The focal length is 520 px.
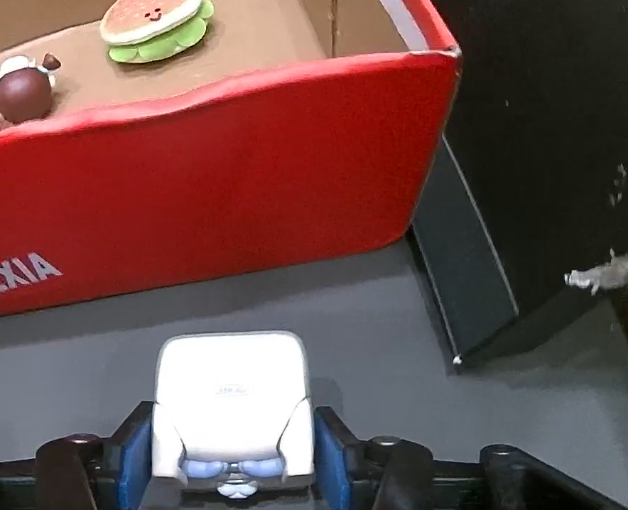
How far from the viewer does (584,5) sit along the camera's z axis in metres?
0.15

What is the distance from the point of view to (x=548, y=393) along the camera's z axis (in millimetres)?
185

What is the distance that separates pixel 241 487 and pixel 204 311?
8.9 centimetres

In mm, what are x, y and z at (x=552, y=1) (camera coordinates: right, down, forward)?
(91, -93, 167)

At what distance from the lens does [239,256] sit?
197 millimetres

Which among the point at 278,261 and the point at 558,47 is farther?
the point at 278,261

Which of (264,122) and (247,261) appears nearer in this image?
(264,122)

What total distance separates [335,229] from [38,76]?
183mm

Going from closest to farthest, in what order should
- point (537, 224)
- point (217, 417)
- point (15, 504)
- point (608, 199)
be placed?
point (15, 504) < point (217, 417) < point (608, 199) < point (537, 224)

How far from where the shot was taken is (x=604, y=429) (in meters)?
0.18

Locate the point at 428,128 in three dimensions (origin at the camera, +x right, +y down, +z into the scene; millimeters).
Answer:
(34, -37, 152)

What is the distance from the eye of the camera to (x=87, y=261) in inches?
6.94

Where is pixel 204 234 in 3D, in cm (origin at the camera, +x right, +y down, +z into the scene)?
(-3.7, -0.7, 17.8)

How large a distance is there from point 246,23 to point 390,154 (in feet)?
0.59

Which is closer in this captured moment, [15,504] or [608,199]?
[15,504]

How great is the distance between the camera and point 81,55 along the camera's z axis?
28.8 centimetres

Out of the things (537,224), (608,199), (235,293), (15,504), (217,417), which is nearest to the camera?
(15,504)

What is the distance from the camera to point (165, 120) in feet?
0.41

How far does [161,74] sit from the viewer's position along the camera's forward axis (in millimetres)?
274

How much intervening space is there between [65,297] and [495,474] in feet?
0.57

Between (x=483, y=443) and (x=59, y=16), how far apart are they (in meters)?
0.33

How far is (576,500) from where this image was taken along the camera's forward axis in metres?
0.07

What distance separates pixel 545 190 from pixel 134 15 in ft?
0.72
